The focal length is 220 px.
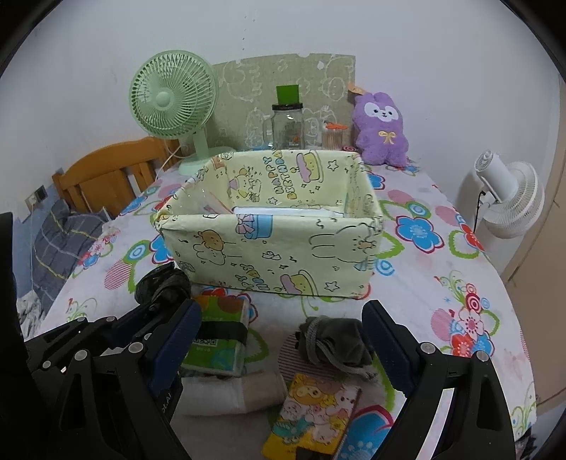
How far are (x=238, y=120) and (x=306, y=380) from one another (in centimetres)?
65.7

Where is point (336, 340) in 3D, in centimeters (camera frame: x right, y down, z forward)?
(3.7, 6.5, 13.1)

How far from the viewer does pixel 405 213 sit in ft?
1.024

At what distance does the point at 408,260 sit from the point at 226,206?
25.7cm

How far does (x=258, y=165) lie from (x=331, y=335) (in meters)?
0.229

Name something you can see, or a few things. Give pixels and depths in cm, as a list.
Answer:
- green tissue pack (219, 335): 16.7 cm
- rolled white cloth (226, 393): 13.6 cm
- yellow cartoon packet (314, 410): 11.5 cm
- grey drawstring pouch (336, 343): 13.0 cm

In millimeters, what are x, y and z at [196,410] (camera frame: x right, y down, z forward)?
(-67, 134, 125)

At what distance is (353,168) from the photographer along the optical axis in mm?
244

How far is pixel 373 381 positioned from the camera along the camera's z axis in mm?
144

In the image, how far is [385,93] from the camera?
0.448 meters

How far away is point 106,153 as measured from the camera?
2.009 feet

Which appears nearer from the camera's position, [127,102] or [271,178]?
[271,178]

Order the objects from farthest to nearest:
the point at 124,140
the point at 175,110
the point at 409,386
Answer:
the point at 124,140 > the point at 175,110 > the point at 409,386

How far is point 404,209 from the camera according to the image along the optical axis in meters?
0.323

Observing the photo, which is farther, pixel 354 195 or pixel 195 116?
pixel 195 116

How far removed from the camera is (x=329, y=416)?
4.43 inches

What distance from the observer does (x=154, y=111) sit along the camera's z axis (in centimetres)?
34.8

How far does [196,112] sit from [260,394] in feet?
1.612
